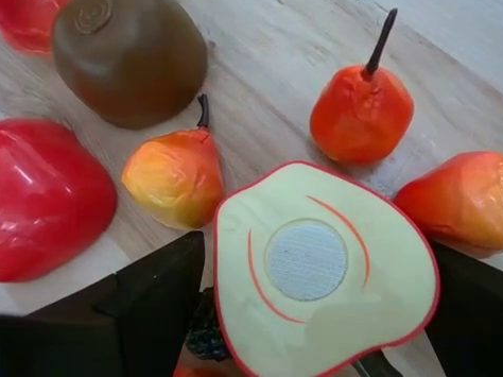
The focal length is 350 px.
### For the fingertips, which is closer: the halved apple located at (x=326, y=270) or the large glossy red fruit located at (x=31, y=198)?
The halved apple.

